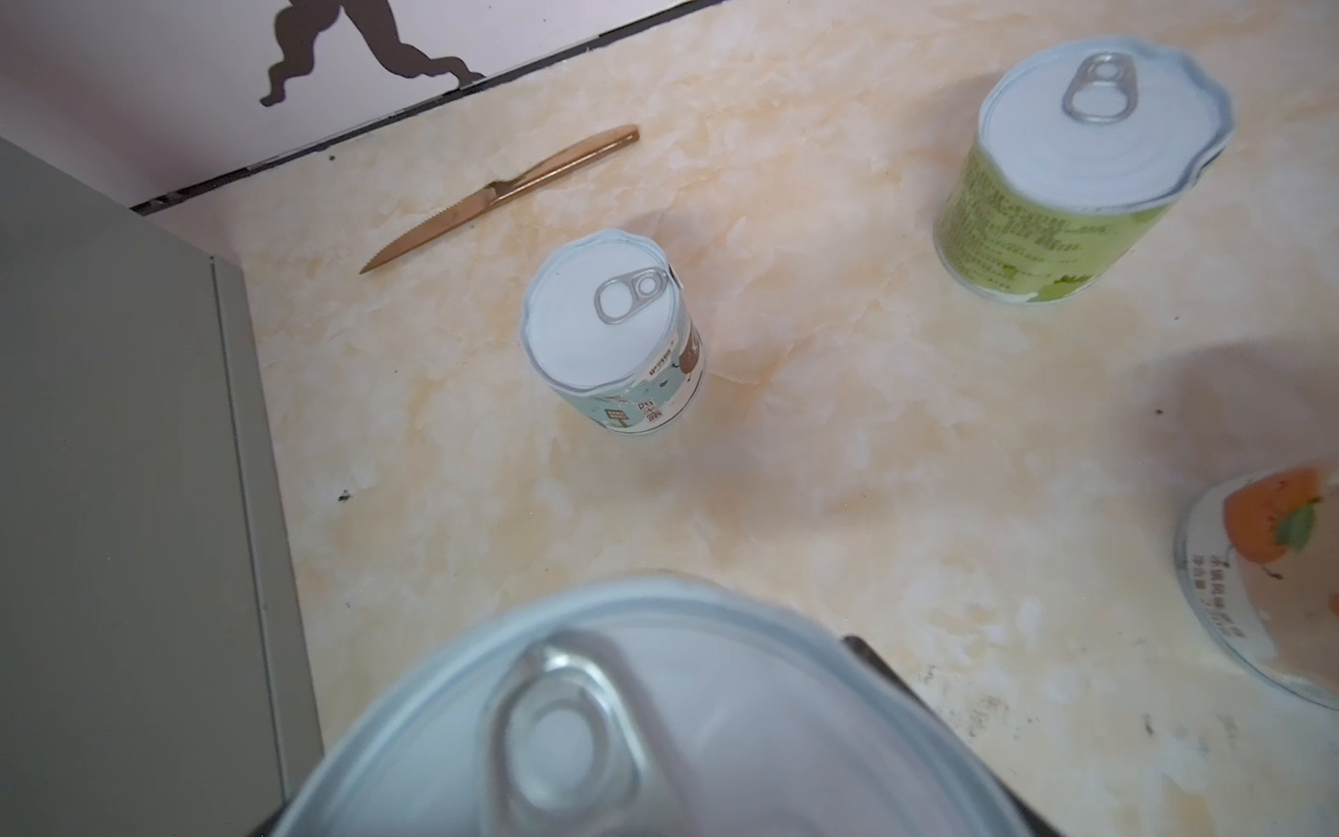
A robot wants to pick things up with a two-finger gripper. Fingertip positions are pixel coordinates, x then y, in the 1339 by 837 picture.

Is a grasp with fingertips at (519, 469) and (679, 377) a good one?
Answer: No

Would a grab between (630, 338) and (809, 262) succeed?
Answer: No

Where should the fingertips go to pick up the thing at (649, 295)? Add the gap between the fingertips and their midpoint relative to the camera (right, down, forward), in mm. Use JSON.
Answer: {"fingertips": [[546, 400], [693, 282]], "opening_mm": 90, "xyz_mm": [-15, -25, 231]}

